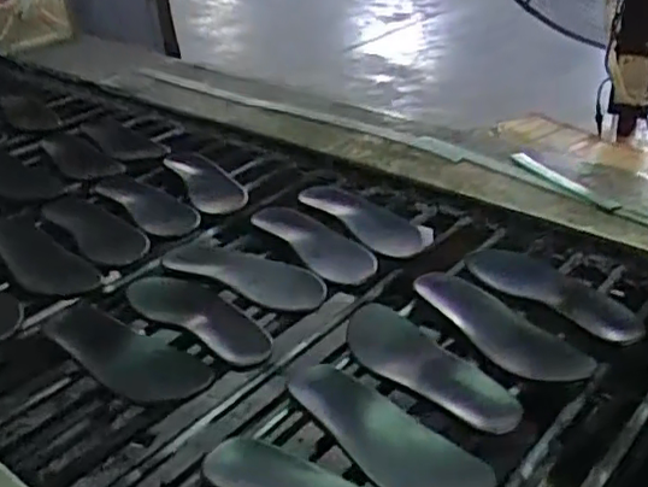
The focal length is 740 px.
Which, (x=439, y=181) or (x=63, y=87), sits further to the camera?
(x=63, y=87)

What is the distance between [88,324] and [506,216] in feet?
2.087

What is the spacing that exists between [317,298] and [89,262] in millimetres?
374

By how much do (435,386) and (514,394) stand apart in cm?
9.6

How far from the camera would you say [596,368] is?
0.871 metres

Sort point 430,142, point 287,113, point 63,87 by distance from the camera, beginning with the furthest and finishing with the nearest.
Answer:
point 63,87, point 287,113, point 430,142

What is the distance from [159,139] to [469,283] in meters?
0.770

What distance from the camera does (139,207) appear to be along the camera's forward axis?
4.131 feet

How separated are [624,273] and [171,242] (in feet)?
2.259

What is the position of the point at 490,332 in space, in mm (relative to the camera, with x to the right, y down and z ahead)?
(212, 112, 934)

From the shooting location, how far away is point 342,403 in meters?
0.800

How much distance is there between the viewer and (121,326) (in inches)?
38.59

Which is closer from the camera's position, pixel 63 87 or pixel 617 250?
pixel 617 250

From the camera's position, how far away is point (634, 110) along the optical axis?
145.6cm

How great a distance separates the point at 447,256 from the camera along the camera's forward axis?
1.133 m

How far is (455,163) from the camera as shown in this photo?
1268 millimetres

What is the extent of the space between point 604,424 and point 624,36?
0.753m

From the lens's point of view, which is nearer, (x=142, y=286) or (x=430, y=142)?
(x=142, y=286)

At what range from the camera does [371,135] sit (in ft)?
4.430

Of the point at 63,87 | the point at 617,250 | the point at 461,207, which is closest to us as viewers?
the point at 617,250

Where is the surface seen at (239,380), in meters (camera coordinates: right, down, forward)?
(-0.102, 0.165, 0.896)

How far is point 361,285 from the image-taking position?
104.8 cm

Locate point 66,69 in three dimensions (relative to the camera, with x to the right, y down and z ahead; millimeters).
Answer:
(-664, -450, 1945)
